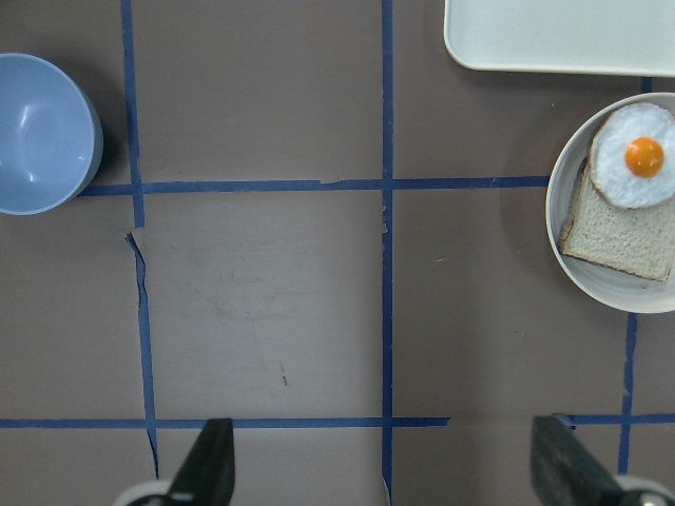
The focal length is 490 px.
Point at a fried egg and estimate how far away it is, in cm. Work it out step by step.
Location: (634, 144)
Edge pixels: (632, 104), (632, 208)
Size in the image = 208 - 104 = 104 px
True size ~ 9.1 cm
Depth = focal length * true size / size in the image = 490 * 9.1 / 104 = 42.9 cm
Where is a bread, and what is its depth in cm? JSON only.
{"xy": [631, 241], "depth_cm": 44.8}
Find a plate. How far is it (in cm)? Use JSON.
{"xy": [619, 290], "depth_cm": 46.4}
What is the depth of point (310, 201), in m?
0.468
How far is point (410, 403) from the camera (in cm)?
49.2
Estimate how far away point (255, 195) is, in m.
0.468
